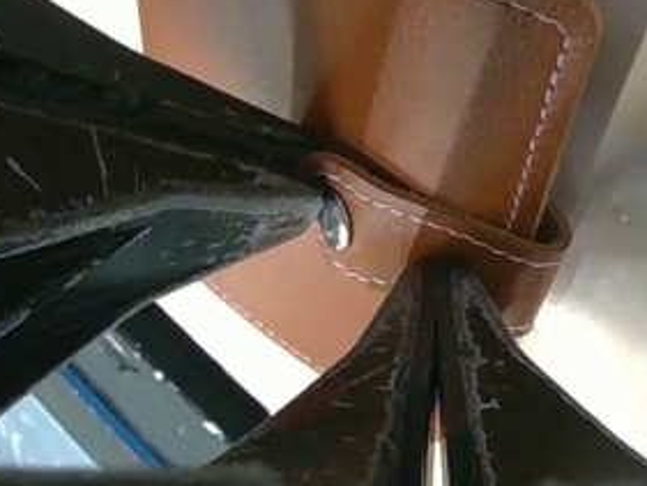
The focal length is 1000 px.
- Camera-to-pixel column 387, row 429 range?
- 8.7 cm
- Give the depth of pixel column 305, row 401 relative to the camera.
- 9.5 cm
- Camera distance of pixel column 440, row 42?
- 11.9 cm
